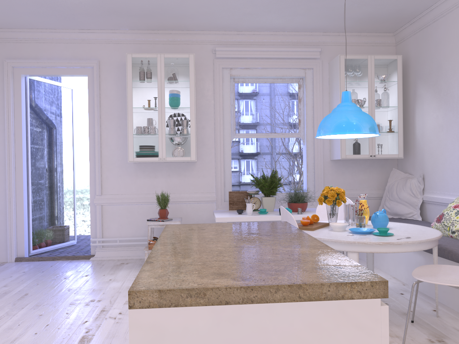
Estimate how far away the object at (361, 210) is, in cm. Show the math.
Edge pixels: (360, 194), (363, 227)
Real span: about 26.5 cm
Span in the image = sqrt((363 - 360)^2 + (227 - 194)^2) = 33 px
Focal length: about 400 px
Distance = focal length * real span / span in the image = 400 * 26.5 / 33 = 321.2 cm
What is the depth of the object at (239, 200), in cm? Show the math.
Edge pixels: (228, 196), (252, 196)
Real span: about 29.5 cm
Span in the image = 252 - 228 = 24 px
Distance = focal length * real span / span in the image = 400 * 29.5 / 24 = 491.7 cm
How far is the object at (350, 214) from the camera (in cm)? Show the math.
Edge pixels: (349, 203), (349, 225)
Real span: about 18.8 cm
Span in the image = 225 - 203 = 22 px
Distance = focal length * real span / span in the image = 400 * 18.8 / 22 = 341.8 cm
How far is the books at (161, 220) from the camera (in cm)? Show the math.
Edge pixels: (147, 219), (172, 219)
Real span: about 30.3 cm
Span in the image = 172 - 147 = 25 px
Distance = focal length * real span / span in the image = 400 * 30.3 / 25 = 484.8 cm
